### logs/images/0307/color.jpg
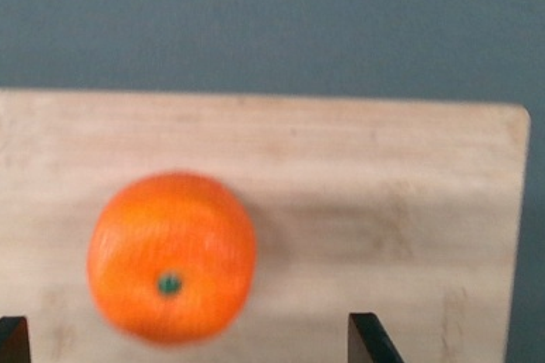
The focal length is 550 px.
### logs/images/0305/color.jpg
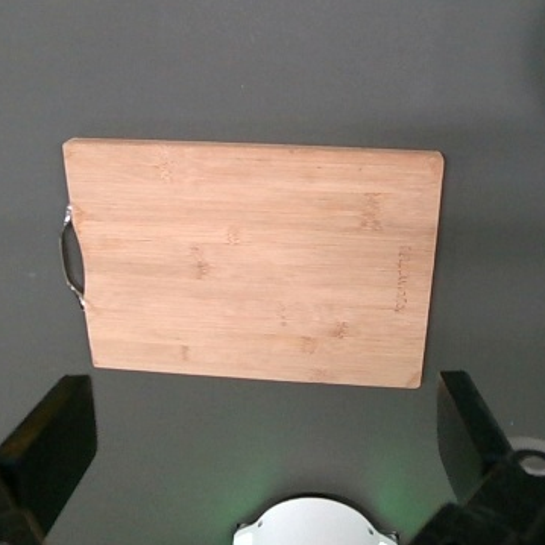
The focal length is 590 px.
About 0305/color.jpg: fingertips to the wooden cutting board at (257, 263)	37.7cm.
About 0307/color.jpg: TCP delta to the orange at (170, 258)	Left by 0.9cm, up by 1.8cm, forward by 3.5cm.
